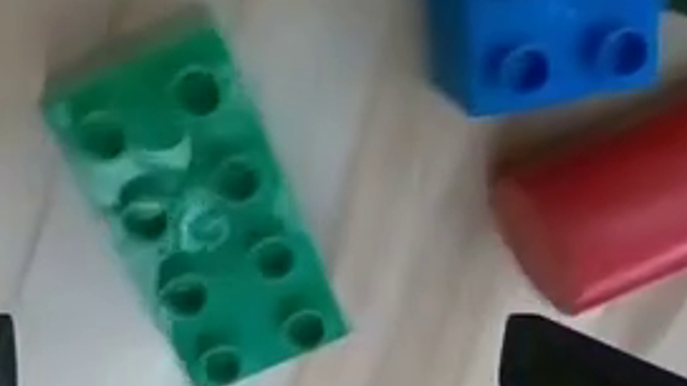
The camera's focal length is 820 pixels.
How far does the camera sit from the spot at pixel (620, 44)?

Close to 142 millimeters.

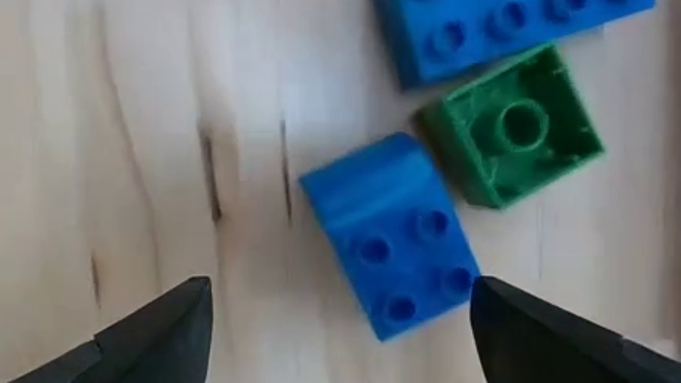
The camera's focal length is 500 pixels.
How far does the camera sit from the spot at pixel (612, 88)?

Close to 157 millimeters.

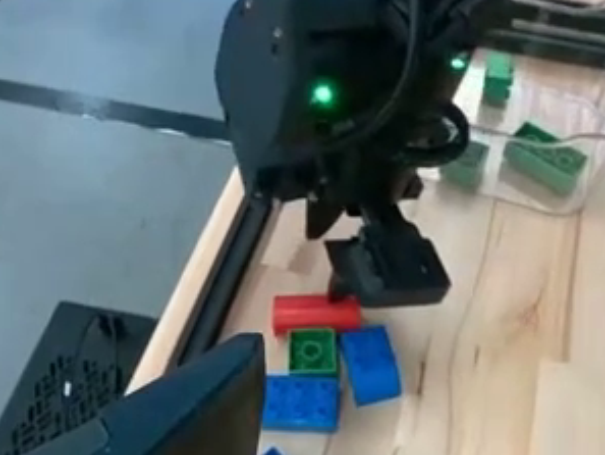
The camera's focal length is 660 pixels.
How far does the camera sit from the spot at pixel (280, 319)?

Close to 463 millimeters.

